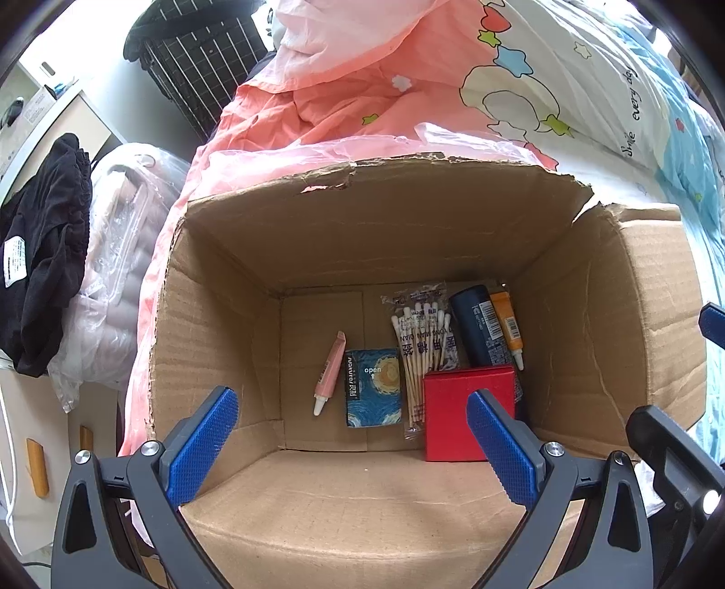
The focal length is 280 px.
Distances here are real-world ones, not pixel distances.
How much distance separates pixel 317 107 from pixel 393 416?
41.0 centimetres

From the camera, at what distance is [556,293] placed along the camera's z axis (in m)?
0.173

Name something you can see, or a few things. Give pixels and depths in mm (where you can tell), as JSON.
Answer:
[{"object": "open cardboard box", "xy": [217, 317], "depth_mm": 161}, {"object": "orange tube", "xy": [509, 327], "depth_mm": 225}, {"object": "dark blue bottle", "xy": [480, 333], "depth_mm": 208}, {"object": "black garment", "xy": [43, 253]}, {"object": "small blue packet", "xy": [372, 386], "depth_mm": 214}, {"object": "pink tube", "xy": [329, 371], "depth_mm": 227}]

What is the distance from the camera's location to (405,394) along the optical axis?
22.4 cm

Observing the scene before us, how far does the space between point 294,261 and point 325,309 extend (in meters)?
0.068

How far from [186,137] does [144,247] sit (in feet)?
1.822

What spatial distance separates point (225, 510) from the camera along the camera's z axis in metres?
0.105

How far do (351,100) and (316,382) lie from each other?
0.375 metres

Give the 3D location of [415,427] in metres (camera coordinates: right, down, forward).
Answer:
(0.053, 0.098, 0.216)

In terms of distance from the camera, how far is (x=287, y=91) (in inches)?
13.03

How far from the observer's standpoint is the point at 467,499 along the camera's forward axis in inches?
4.60

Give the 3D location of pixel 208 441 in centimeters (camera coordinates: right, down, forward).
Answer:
(-5.1, 4.7, 8.1)

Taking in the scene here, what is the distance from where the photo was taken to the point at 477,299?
214 millimetres

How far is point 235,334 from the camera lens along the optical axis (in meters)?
0.182

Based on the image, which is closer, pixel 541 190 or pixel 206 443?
pixel 206 443

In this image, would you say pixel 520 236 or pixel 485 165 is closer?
pixel 485 165

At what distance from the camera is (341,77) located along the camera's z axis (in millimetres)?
302

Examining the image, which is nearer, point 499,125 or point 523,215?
point 523,215
